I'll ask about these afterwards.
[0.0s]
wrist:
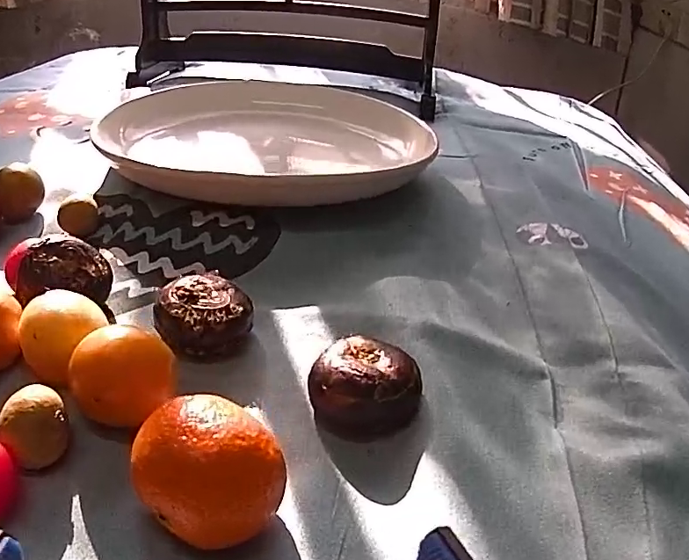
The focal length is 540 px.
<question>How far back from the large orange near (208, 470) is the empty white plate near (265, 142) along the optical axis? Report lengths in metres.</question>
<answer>Depth-wise, the empty white plate near (265, 142) exceeds the large orange near (208, 470) by 0.301 m.</answer>
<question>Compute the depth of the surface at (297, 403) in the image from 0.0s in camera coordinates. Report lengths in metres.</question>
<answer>The camera depth at the surface at (297, 403) in the image from 0.0s is 0.203 m.</answer>
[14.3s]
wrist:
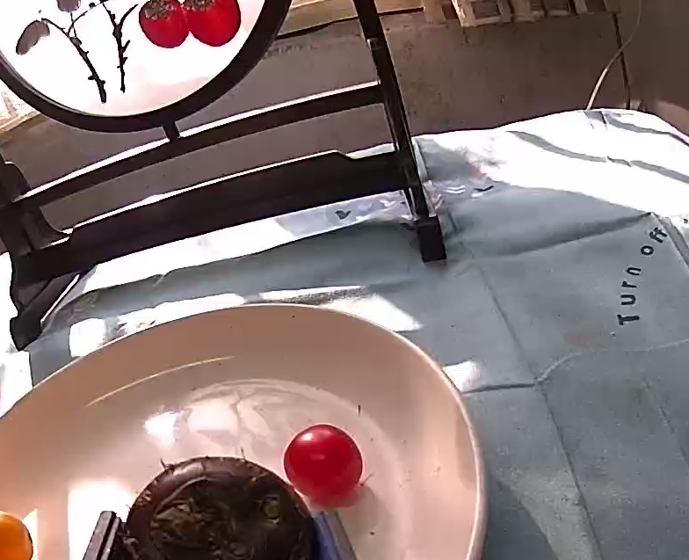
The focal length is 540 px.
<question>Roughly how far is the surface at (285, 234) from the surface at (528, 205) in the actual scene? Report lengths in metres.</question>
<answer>The direct distance between the surface at (285, 234) and the surface at (528, 205) works out to 0.203 m.</answer>
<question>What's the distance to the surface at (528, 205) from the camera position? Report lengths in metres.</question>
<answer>From the viewpoint of this photo, the surface at (528, 205) is 0.393 m away.</answer>
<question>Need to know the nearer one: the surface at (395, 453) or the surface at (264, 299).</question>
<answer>Of the surface at (264, 299) and the surface at (395, 453), the one nearer the lens is the surface at (395, 453).</answer>
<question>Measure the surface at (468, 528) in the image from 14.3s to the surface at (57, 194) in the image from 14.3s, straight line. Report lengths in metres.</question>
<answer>The surface at (57, 194) in the image from 14.3s lies at a distance from the surface at (468, 528) in the image from 14.3s of about 0.419 m.</answer>
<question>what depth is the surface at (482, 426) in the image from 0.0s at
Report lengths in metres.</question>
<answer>The surface at (482, 426) in the image from 0.0s appears at a camera distance of 0.201 m.</answer>
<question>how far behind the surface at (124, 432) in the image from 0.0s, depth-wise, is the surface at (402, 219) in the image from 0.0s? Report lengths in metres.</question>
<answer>With the surface at (124, 432) in the image from 0.0s set to zero depth, the surface at (402, 219) in the image from 0.0s sits at 0.170 m.</answer>
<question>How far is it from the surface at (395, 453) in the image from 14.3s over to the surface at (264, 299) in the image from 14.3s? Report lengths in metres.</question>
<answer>The vector from the surface at (395, 453) in the image from 14.3s to the surface at (264, 299) in the image from 14.3s has a length of 0.173 m.</answer>
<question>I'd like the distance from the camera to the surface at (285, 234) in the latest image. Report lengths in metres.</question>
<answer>The distance between the lens and the surface at (285, 234) in the latest image is 0.462 m.</answer>
